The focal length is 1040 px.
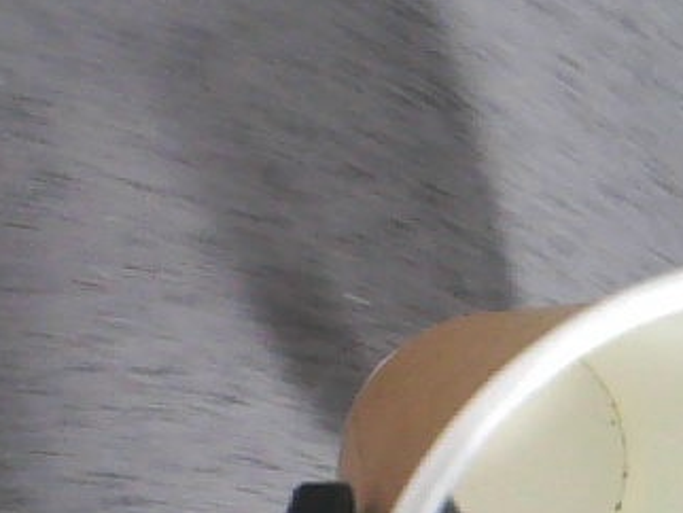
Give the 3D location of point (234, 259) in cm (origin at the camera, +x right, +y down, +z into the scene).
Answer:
(-2.6, 0.1, 25.2)

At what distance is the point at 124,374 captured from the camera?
0.807 feet

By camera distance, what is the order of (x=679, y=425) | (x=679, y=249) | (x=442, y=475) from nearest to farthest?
(x=442, y=475), (x=679, y=425), (x=679, y=249)

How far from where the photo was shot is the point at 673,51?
10.64 inches

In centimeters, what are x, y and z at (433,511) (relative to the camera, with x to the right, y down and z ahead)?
(0.8, 2.3, 9.2)

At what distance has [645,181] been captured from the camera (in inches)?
10.43

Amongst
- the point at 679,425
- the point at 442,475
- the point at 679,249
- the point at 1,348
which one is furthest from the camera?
the point at 679,249

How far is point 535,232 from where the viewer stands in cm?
26.1

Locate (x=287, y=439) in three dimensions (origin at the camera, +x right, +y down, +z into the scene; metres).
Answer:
(-0.013, 0.043, 0.248)

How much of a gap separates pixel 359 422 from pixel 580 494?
1.88 inches

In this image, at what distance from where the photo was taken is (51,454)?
0.242 m

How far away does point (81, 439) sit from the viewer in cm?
24.3

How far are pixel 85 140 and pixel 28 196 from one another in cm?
1.9

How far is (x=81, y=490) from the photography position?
0.241 m

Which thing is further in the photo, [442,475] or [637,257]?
[637,257]

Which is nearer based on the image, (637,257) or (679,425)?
(679,425)

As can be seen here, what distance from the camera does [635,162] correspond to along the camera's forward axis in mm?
265

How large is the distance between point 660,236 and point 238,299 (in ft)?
0.350

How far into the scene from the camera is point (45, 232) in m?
0.249

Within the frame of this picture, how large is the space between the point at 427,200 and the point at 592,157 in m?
0.044

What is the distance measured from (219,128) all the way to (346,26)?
4.1 cm

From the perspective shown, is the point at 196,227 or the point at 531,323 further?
the point at 196,227

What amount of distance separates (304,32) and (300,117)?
0.071 ft
